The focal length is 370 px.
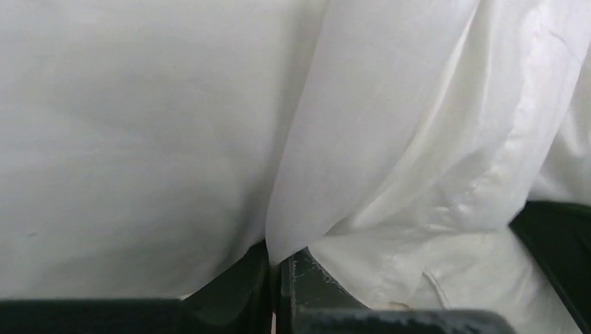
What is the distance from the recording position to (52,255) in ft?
0.40

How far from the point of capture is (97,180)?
0.402 feet

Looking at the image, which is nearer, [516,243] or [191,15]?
[191,15]

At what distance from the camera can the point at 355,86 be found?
0.411 ft

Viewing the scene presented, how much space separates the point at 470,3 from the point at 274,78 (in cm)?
7.4

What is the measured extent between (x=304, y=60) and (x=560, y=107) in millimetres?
114

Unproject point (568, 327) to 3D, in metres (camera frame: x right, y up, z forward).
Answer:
(0.142, -0.083, 0.187)

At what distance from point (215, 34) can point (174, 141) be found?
3.7 centimetres

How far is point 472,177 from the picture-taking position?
0.486 feet

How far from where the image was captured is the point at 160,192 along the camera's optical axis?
0.422ft

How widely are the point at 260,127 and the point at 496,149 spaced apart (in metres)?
0.10

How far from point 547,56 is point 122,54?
0.524 feet

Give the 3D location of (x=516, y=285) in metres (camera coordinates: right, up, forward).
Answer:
(0.111, -0.059, 0.181)

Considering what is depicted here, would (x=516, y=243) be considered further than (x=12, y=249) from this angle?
Yes

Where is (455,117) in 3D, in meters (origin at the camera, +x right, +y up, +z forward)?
(0.061, 0.019, 0.138)

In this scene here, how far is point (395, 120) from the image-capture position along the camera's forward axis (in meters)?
0.13

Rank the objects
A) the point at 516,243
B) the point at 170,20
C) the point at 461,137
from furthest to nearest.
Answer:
the point at 516,243
the point at 461,137
the point at 170,20

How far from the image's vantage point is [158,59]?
0.390ft

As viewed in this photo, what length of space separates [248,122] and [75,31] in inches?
2.33

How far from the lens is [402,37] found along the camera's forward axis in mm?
125

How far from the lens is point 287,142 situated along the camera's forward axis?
128 millimetres

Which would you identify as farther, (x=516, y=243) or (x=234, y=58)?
(x=516, y=243)

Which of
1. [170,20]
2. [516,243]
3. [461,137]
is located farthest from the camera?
[516,243]
